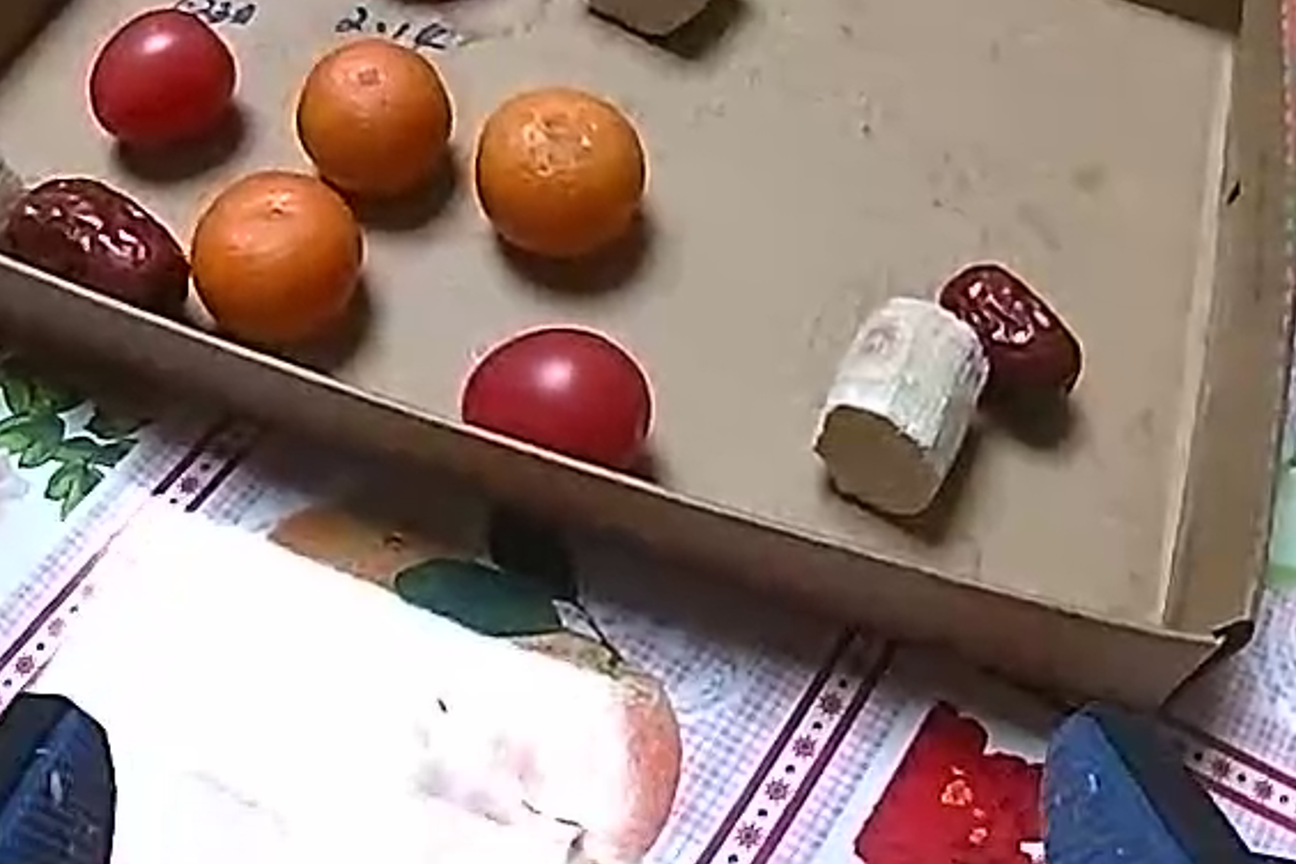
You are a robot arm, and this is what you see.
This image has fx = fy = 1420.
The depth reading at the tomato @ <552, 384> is 24.3 cm.
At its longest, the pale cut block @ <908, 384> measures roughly 3.7 cm.
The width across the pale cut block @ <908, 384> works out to 2.6 cm.
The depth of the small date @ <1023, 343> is 25.6 cm.
